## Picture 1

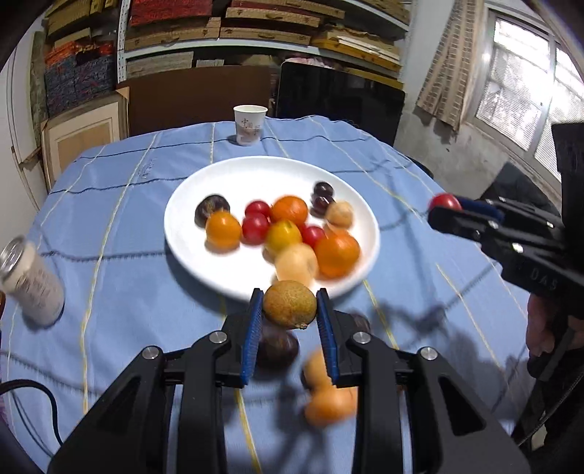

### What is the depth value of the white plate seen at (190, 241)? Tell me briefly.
About 8.9 inches from the camera.

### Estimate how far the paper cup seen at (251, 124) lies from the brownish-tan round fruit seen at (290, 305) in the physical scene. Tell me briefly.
Roughly 16.6 inches.

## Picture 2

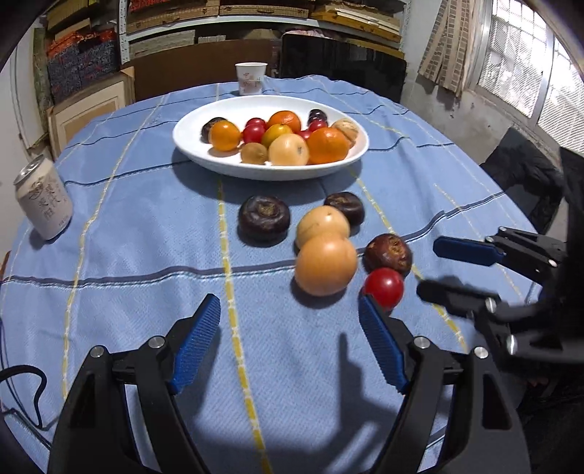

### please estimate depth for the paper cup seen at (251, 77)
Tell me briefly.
15.9 inches.

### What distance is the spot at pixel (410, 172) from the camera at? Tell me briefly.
Around 10.8 inches.

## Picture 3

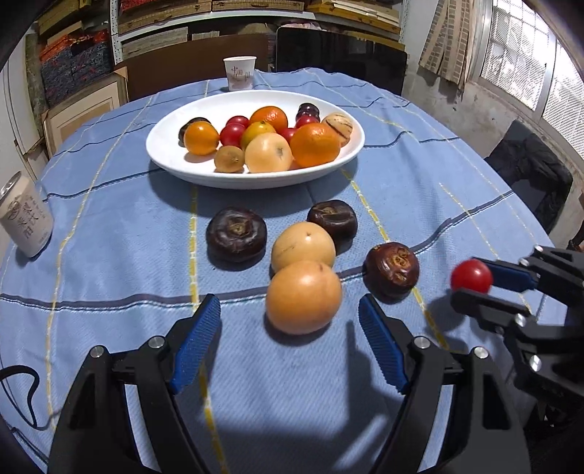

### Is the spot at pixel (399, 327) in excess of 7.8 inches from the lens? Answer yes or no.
no

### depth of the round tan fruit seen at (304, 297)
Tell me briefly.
Depth: 4.0 inches.

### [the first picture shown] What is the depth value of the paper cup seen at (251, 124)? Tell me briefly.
About 16.4 inches.

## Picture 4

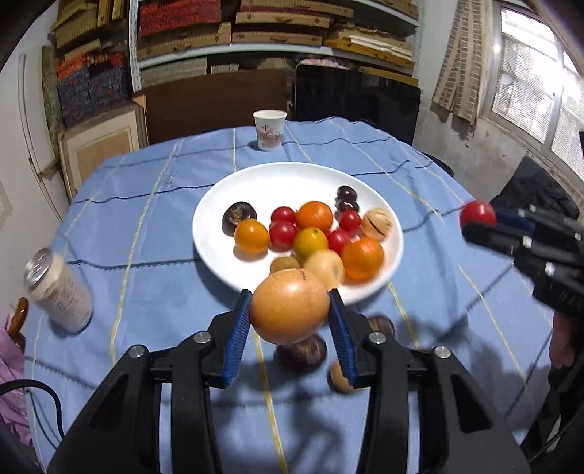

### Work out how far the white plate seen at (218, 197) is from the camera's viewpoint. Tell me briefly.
Close to 11.5 inches.

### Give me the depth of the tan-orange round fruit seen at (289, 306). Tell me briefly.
3.8 inches from the camera.

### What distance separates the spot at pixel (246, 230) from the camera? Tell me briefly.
Looks like 9.0 inches.

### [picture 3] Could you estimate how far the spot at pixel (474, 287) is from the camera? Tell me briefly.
3.8 inches.

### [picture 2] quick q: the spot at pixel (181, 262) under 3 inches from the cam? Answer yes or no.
no

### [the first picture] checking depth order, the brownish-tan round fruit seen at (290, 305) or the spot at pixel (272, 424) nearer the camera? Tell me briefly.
Going with the brownish-tan round fruit seen at (290, 305).

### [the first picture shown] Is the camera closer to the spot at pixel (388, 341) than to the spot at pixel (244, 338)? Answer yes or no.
no

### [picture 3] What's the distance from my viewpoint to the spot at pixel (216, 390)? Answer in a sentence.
It's 4.0 inches away.

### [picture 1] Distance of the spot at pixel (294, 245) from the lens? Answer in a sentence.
I'd estimate 7.9 inches.

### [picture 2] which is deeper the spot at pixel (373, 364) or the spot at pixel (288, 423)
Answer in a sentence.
The spot at pixel (373, 364) lies farther out.

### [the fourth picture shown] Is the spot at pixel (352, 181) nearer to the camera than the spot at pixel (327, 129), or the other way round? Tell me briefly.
Should be the spot at pixel (352, 181).

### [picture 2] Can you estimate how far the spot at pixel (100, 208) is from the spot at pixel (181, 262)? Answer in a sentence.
The distance is about 5.7 inches.

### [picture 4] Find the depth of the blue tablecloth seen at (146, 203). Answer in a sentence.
I'd estimate 12.7 inches.

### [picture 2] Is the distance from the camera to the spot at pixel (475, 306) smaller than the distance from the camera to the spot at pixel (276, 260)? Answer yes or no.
yes

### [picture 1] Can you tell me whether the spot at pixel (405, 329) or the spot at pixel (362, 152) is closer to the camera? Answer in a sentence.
That's the spot at pixel (405, 329).

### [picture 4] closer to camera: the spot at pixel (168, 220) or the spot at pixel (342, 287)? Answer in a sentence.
The spot at pixel (342, 287) is closer.

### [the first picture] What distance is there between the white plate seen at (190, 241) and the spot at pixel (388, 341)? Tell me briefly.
9.1 inches

